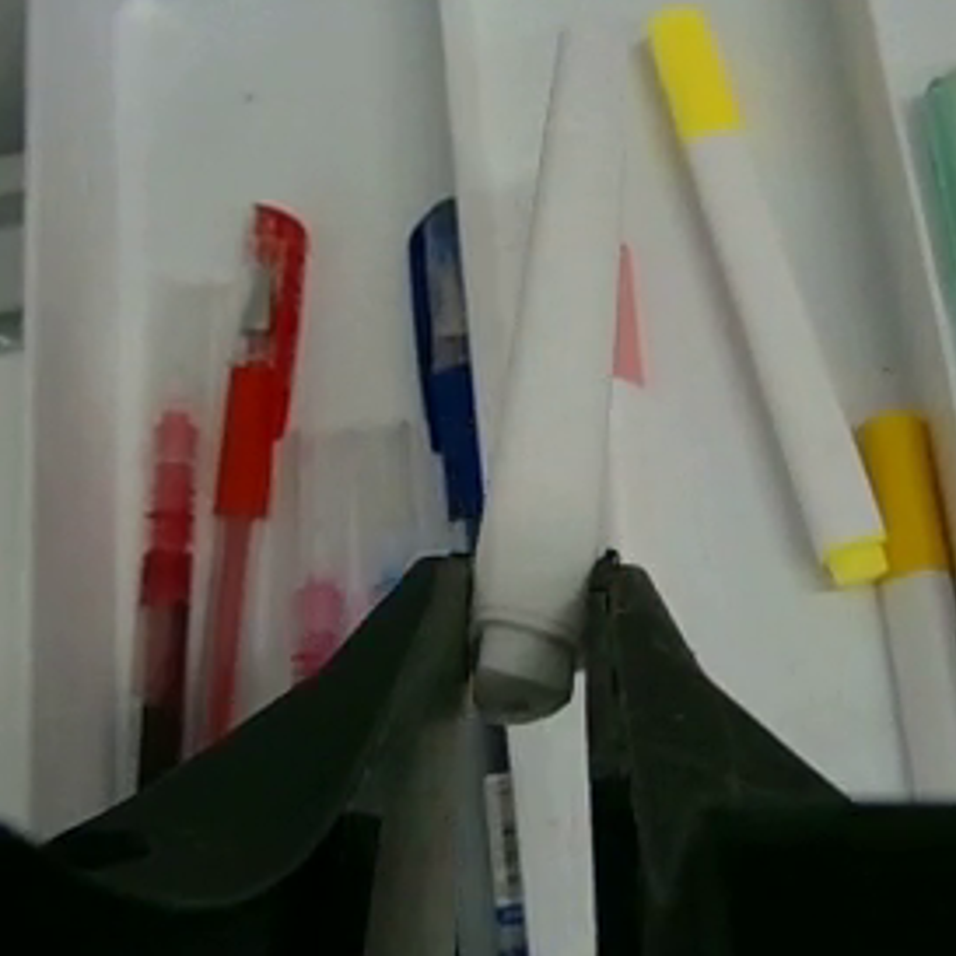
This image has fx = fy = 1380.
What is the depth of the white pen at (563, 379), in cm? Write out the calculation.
True size ~ 1.2 cm
Endpoints: (508, 371), (612, 386)
Apparent size = sqrt((612 - 508)**2 + (386 - 371)**2) = 105 px
Depth = focal length * true size / apparent size = 1380 * 1.2 / 105 = 15.8 cm
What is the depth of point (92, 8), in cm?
28.9
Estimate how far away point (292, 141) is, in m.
0.29
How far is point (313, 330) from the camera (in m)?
0.28
